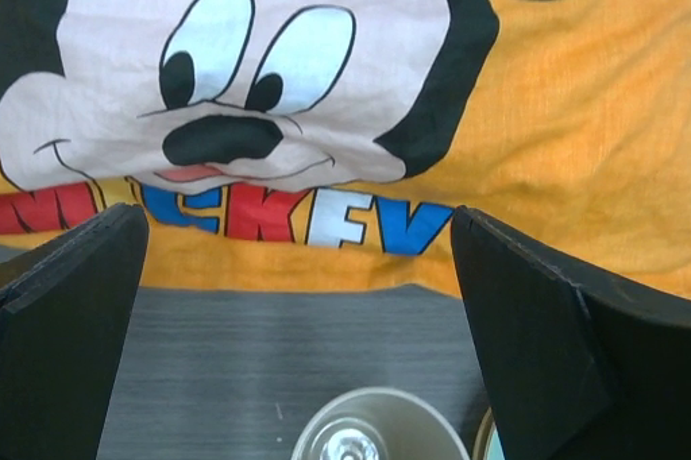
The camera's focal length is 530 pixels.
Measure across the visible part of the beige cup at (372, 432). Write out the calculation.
Real size ≈ 7.2 cm
Edges: (302, 432), (455, 432)
Size in pixels = 455 - 302 = 153 px
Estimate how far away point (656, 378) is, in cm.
6.5
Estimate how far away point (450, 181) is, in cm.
32.6
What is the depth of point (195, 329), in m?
0.39
